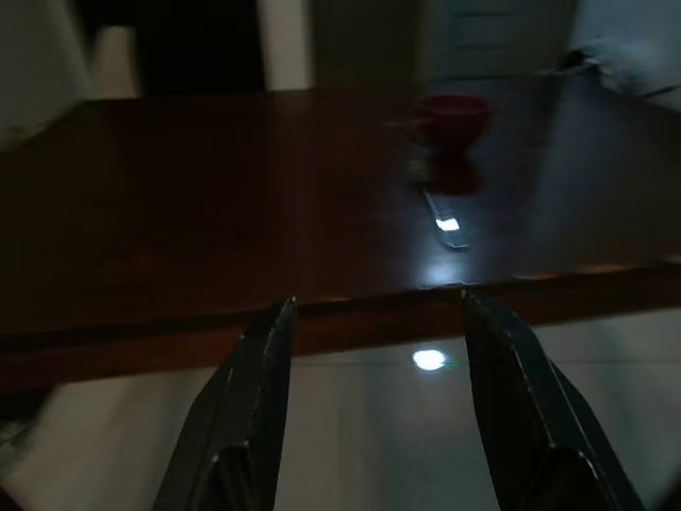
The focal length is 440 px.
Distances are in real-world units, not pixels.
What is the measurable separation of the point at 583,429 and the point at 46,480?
1.248m

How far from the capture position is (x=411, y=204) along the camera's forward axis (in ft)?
1.410

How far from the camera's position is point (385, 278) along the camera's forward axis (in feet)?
1.092

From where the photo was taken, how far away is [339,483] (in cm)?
91.3

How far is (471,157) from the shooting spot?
1.716ft

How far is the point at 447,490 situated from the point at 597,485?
946 mm

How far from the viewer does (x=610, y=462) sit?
0.212ft

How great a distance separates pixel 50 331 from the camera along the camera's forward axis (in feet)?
0.989

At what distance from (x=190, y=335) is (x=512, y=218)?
290mm

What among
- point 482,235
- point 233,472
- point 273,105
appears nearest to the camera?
point 233,472

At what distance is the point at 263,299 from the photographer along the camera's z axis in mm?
316

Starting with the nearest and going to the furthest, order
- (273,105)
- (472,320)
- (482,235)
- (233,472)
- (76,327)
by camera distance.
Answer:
(233,472)
(472,320)
(76,327)
(482,235)
(273,105)

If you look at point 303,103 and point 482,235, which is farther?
point 303,103

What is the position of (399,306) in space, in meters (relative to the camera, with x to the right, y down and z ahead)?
(0.040, 0.036, 0.319)

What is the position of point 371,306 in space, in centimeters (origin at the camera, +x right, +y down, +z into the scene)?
(2.0, 3.6, 31.6)

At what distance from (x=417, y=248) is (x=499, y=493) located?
0.289 metres

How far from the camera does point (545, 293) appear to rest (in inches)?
13.01

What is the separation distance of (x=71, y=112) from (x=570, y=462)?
99.6cm

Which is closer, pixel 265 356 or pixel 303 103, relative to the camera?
pixel 265 356

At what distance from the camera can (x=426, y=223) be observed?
1.313ft

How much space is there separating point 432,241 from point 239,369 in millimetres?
309

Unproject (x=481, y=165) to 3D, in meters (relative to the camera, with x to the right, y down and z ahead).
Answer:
(0.157, -0.103, 0.503)

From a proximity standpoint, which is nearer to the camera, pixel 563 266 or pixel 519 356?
pixel 519 356
